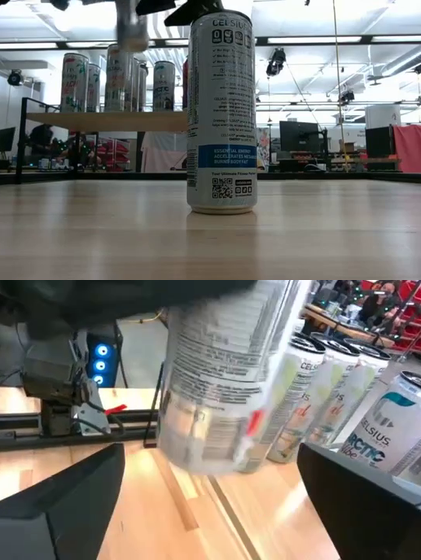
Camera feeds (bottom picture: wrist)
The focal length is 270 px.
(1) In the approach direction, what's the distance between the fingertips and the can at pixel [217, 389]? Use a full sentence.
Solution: Depth-wise, along the approach, the can at pixel [217, 389] lies in front of the fingers by 2.0 centimeters.
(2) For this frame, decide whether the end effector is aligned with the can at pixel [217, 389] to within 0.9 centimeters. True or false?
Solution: false
